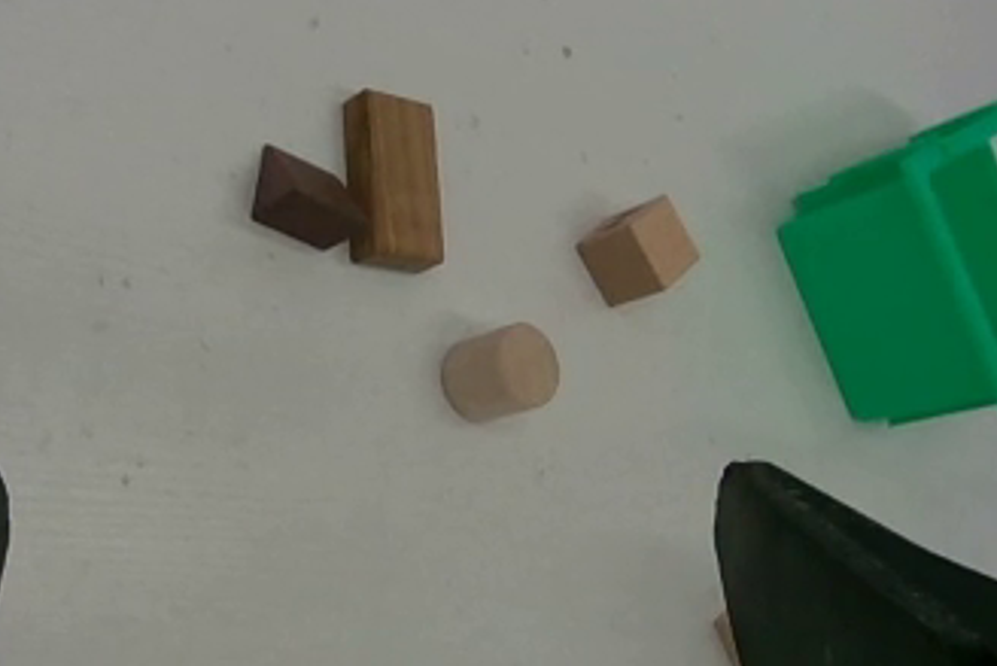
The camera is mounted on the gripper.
**Reading the objects left to right like words in a sentence, does the dark wedge come before or after the tan cube located at (636, 247)?
1) before
2) after**
1

**Using pixel coordinates with the origin at the top-left corner, does the dark wedge have a larger x value than the tan cylinder located at (493, 372)?
1) no
2) yes**
1

**If someone viewed this photo upside down, would the dark wedge look lower than the tan cylinder located at (493, 372) to them?
1) yes
2) no**
1

